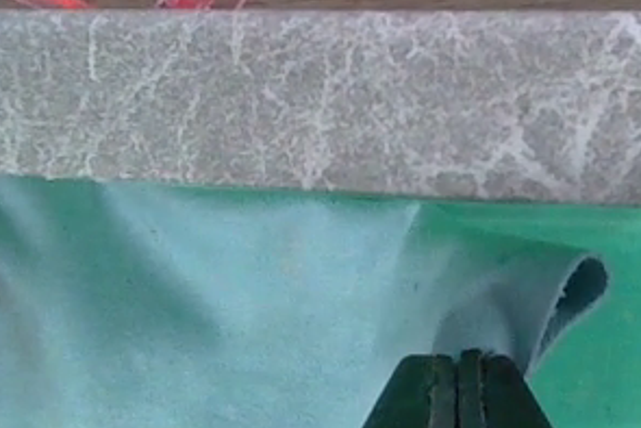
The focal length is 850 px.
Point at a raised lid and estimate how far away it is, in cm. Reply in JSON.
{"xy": [446, 109], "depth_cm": 7.4}
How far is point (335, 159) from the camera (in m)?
0.076
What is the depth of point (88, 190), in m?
0.135
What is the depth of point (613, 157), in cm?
7.1
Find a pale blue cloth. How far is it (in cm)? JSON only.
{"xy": [187, 383], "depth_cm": 13.3}
